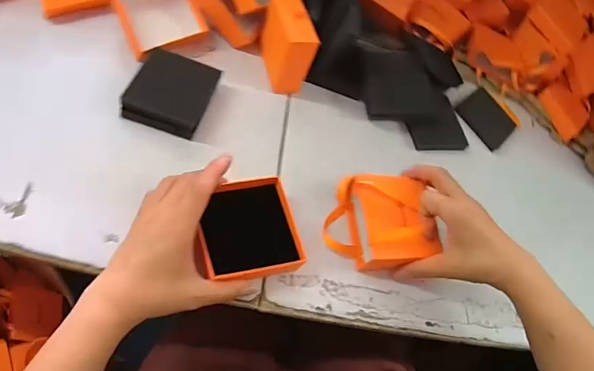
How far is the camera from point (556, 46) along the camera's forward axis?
2.012ft

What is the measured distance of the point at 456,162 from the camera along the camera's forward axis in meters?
0.550

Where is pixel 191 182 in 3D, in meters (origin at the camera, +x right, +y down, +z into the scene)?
(-0.086, -0.003, 0.352)

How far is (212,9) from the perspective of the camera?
1.561 feet

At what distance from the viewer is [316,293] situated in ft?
1.341

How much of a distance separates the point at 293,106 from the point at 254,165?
9.6cm

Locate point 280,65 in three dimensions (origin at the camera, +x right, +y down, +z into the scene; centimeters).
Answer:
(-1.6, -13.2, 46.7)

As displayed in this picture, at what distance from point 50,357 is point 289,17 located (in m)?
0.401

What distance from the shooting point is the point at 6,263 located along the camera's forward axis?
71.6 cm

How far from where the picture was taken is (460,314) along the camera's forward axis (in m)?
0.449

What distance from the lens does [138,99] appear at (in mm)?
410

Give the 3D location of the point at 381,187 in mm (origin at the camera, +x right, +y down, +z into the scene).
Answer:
(87, 1, 442)

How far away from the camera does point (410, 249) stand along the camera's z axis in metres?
0.422

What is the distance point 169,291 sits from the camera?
0.324 metres
